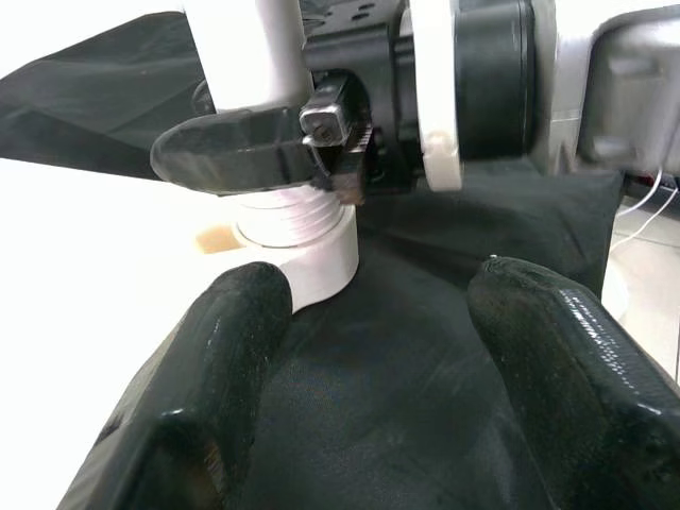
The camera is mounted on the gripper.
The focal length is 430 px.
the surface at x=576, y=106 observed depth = 0.107 m.
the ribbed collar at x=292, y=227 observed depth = 0.149 m.
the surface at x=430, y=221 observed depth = 0.211 m.
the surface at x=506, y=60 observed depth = 0.105 m.
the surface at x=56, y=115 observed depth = 0.335 m.
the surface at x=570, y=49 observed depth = 0.098 m.
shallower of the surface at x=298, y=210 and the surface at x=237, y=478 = The surface at x=237, y=478.
